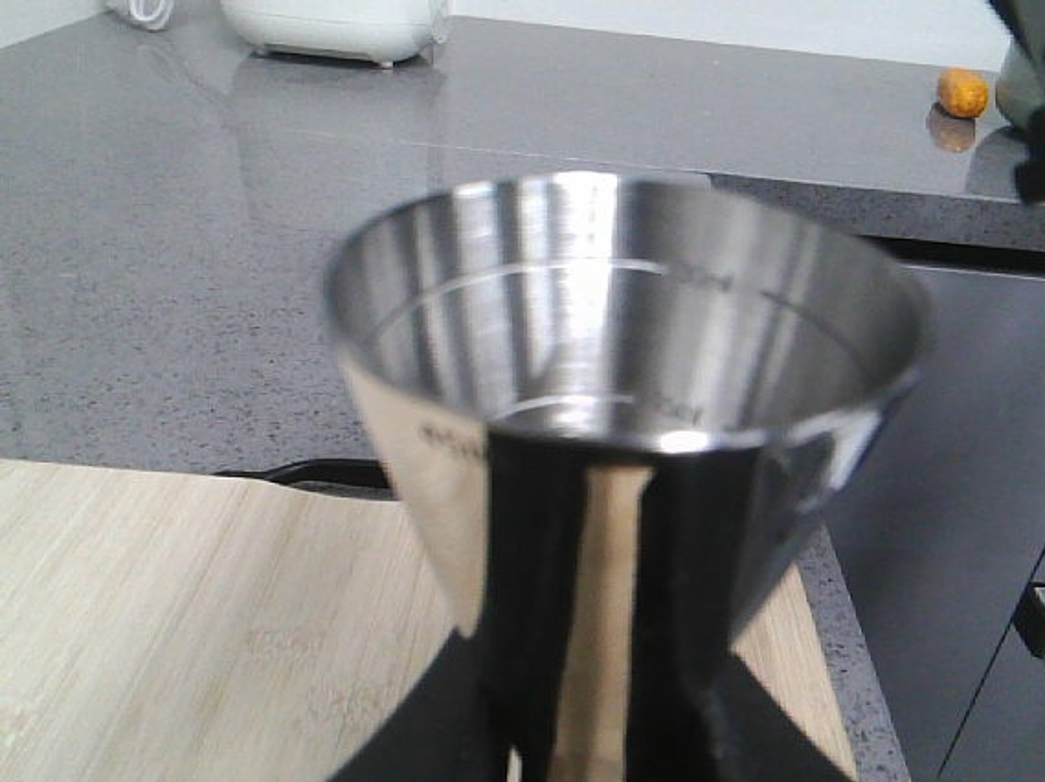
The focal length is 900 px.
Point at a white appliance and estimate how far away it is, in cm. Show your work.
Location: (386, 32)
Endpoints: (239, 33), (445, 33)
Span in pixels = 445 - 239 = 206 px
Real span ≈ 19.9 cm
Depth = focal length × real span / span in pixels = 900 × 19.9 / 206 = 86.9 cm
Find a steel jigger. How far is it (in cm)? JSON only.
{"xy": [618, 380], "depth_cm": 10.3}
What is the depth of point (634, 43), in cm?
117.0
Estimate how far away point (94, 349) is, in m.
0.40
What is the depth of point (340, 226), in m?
0.55
